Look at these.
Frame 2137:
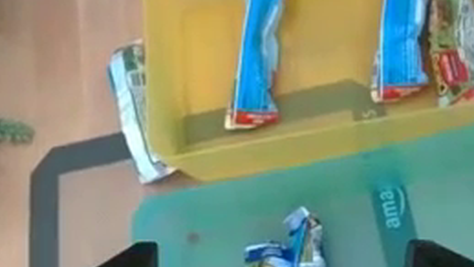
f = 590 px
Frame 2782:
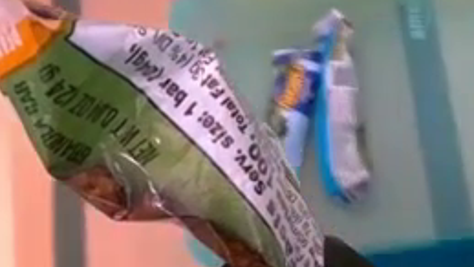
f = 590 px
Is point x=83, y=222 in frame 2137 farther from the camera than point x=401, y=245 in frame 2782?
Yes

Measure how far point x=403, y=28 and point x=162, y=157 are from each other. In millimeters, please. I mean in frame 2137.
Roughly 203 millimetres

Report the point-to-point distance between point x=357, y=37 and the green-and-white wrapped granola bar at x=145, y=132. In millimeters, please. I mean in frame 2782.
Roughly 375 millimetres

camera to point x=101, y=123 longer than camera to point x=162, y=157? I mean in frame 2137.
Yes

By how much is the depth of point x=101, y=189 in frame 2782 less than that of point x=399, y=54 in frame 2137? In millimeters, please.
353 millimetres

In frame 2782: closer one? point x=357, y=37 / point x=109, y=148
Point x=109, y=148

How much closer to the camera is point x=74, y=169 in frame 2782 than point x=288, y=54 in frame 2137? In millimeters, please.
404 millimetres

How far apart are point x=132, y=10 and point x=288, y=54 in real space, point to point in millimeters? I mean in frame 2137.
Roughly 160 millimetres

